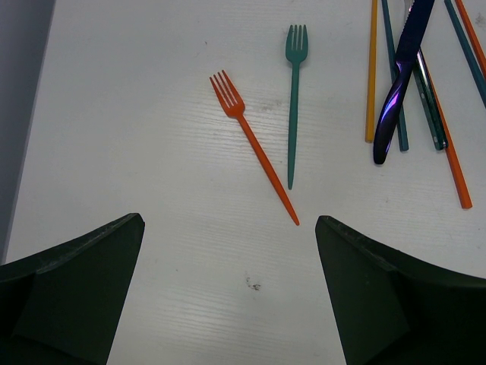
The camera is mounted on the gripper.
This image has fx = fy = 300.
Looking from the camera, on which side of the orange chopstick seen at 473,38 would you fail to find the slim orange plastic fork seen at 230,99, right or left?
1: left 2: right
2
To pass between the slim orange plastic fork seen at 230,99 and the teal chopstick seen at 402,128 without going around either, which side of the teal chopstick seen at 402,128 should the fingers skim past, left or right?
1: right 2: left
2
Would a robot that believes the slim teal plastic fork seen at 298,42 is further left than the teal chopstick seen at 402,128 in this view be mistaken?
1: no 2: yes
1
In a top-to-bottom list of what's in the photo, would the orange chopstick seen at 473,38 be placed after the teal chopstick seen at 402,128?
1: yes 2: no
2
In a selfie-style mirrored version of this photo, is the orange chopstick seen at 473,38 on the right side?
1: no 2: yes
1
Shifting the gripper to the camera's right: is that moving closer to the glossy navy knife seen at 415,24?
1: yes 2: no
1
